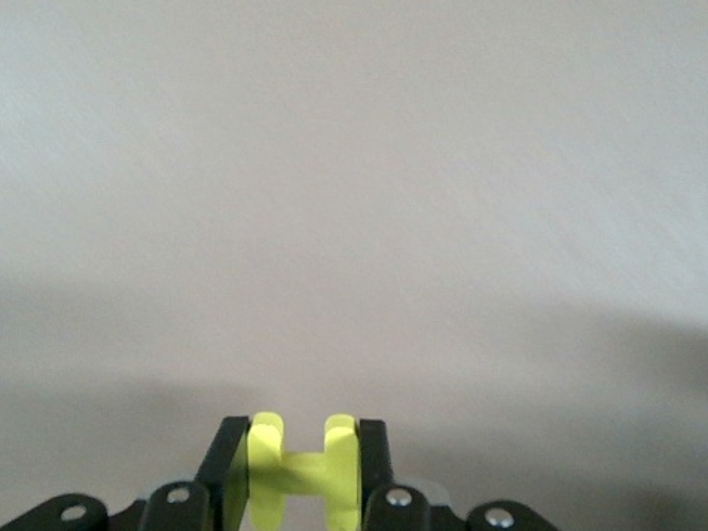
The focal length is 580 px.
Question: how far between the spot at pixel x=214, y=268 and the spot at pixel x=481, y=253
Give it in millimeters. Format: JSON
Answer: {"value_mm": 114}

Question: Find the depth of the spot at pixel x=214, y=268. Give it in millimeters. Format: JSON
Answer: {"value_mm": 241}

Question: The spot at pixel x=481, y=253 closer than 200 millimeters to the lens? Format: JSON
Answer: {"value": false}

Question: Range to the spot at pixel x=128, y=165, in millimeters? Format: JSON
Answer: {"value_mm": 238}

Question: In this photo, does the spot at pixel x=537, y=204 lie less than 100 millimeters from the point the shot was taken from? Format: JSON
Answer: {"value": false}

